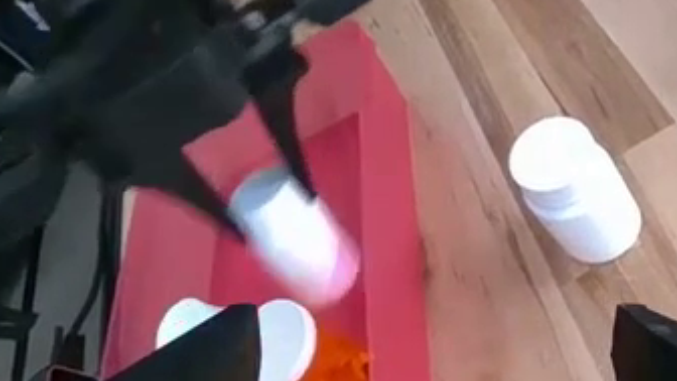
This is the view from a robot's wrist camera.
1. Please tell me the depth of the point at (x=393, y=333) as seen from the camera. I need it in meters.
0.303 meters
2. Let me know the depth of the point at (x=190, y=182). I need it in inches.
11.8 inches
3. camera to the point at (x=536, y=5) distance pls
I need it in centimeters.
41.1 centimeters
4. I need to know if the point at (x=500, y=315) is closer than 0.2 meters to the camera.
No
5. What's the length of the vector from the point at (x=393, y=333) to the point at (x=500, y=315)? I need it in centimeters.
5.8 centimeters
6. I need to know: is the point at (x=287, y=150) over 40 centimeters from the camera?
No
